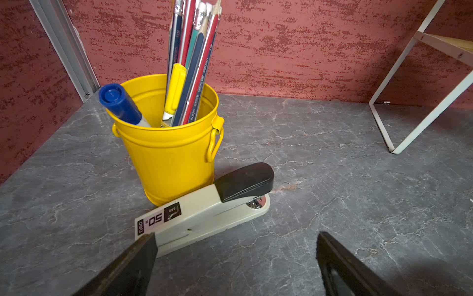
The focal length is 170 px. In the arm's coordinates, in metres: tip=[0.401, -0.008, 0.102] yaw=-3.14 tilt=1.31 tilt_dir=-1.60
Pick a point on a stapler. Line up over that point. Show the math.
Stapler: pixel (229, 202)
Where the gripper would land: (223, 282)
Error right in the picture ≈ 0.000 m
Error up in the picture ≈ 0.050 m
Picture right, in the arm's axes = (cos(yaw), sin(yaw)) = (cos(-3.14), sin(-3.14)) = (-1.000, -0.002)
Picture up, in the arm's axes = (-sin(yaw), cos(yaw)) = (0.002, -1.000)
Move = error right × picture right + error up × picture up = 0.000 × (-1.000, -0.002) + 0.050 × (0.002, -1.000) = (0.000, -0.050) m
New position = tip + move = (0.401, -0.008) + (0.000, -0.050) = (0.401, -0.058) m
Length of the move = √(0.000² + (-0.050)²) = 0.050 m
Lined up before the move (within 0.02 m)? 0.050 ≥ 0.02, so no
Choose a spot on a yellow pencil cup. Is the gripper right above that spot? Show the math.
Yellow pencil cup: pixel (171, 153)
Where the gripper would land: (223, 282)
Error right in the picture ≈ -0.053 m
Error up in the picture ≈ 0.064 m
Picture right, in the arm's axes = (cos(yaw), sin(yaw)) = (cos(-3.14), sin(-3.14)) = (-1.000, -0.002)
Picture up, in the arm's axes = (-sin(yaw), cos(yaw)) = (0.002, -1.000)
Move = error right × picture right + error up × picture up = -0.053 × (-1.000, -0.002) + 0.064 × (0.002, -1.000) = (0.053, -0.064) m
New position = tip + move = (0.401, -0.008) + (0.053, -0.064) = (0.454, -0.072) m
Length of the move = √(0.053² + (-0.064)²) = 0.083 m
Lined up (within 0.02 m)? 0.083 ≥ 0.02, so no
